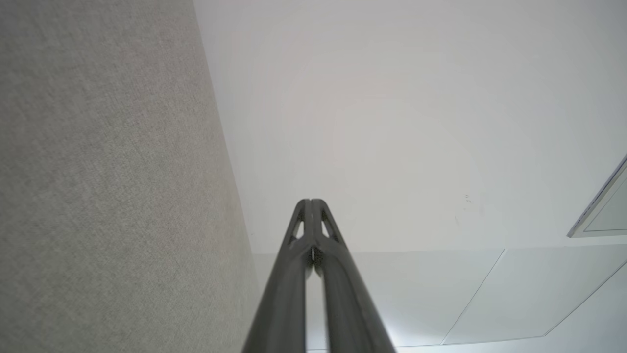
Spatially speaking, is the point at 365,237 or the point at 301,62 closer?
the point at 301,62

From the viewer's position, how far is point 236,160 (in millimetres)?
645

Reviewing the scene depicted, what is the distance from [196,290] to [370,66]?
48.4 cm

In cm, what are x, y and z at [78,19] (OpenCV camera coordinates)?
(-14.6, -9.2, 14.3)

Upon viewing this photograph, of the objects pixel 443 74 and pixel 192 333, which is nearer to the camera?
pixel 192 333

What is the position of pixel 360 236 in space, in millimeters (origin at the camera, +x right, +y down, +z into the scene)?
(154, 220, 762)

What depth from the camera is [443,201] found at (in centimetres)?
65.4

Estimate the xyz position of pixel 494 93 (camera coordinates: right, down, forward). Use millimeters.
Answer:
(371, -148, 480)

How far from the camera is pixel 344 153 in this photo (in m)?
0.605

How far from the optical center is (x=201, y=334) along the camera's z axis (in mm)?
284

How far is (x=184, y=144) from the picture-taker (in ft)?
0.863

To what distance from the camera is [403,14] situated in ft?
1.438

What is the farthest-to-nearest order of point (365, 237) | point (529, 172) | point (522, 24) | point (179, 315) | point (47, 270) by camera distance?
point (365, 237)
point (529, 172)
point (522, 24)
point (179, 315)
point (47, 270)

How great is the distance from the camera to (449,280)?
0.911 m

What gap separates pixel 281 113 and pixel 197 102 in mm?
277

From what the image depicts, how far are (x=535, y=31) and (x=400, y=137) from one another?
30.7 centimetres

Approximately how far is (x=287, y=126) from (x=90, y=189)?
45.1 cm

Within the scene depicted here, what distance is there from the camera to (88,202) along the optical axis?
0.491ft

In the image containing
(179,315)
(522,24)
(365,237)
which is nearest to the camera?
(179,315)

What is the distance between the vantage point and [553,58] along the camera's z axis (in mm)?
441

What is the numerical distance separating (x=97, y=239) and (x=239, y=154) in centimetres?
48.9

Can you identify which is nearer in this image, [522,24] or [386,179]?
[522,24]

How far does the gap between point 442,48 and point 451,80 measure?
0.217 feet
